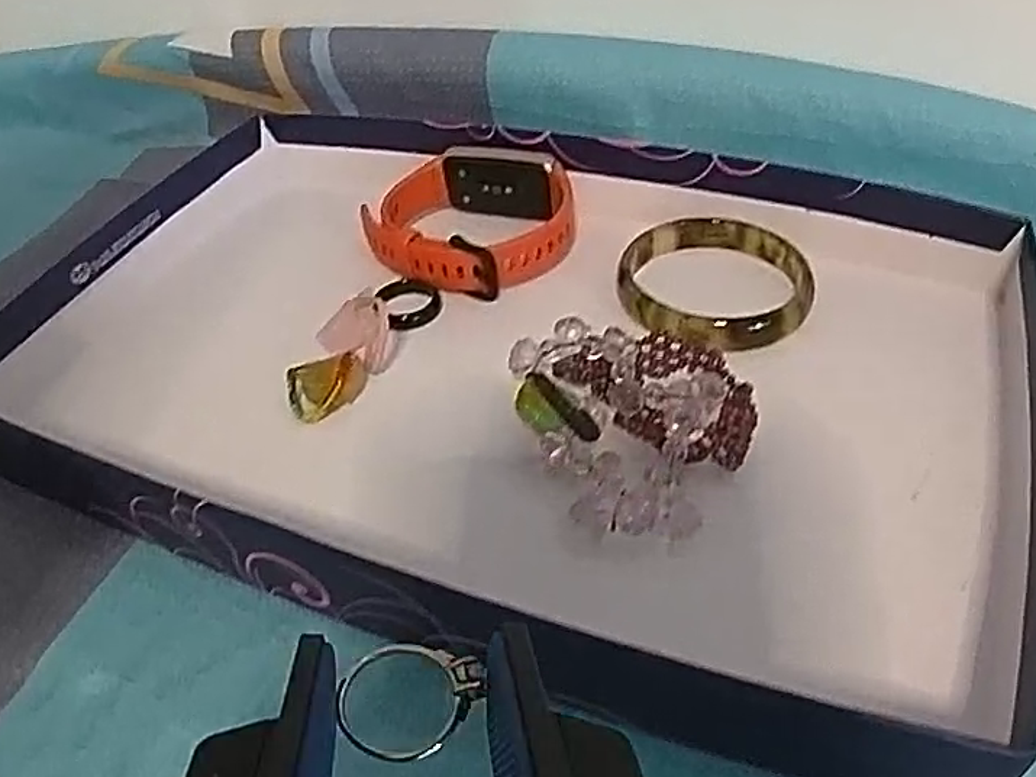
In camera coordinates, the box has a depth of 6.9 inches.
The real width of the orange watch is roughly 2.8 inches.
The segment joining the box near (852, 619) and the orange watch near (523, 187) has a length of 7.3 inches.
